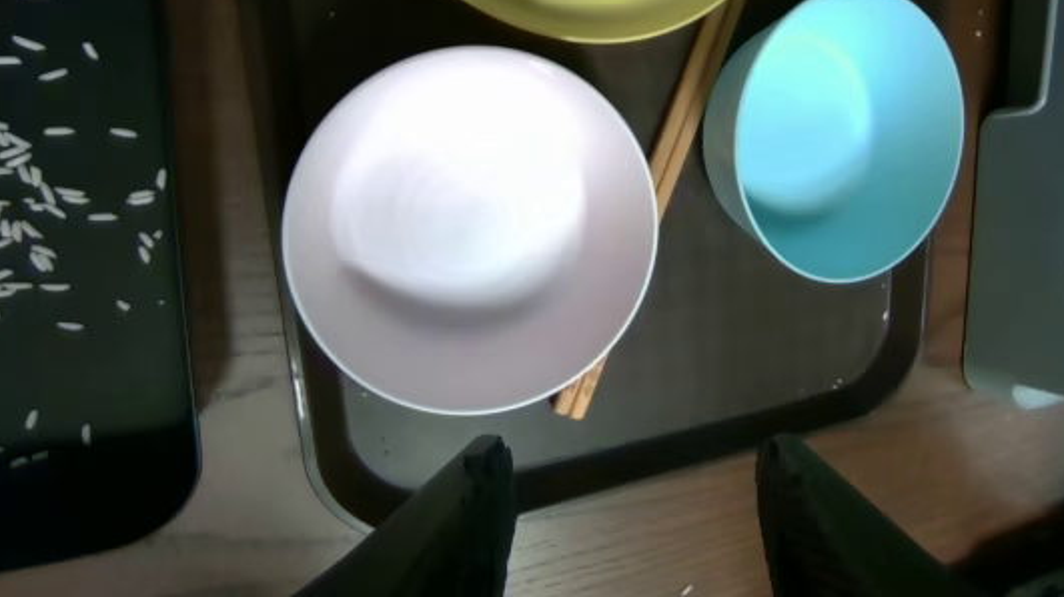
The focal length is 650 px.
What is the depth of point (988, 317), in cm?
36.5
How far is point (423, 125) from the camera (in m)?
0.232
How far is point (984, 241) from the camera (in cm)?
36.2
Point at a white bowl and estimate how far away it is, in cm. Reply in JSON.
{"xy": [469, 225], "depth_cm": 24.9}
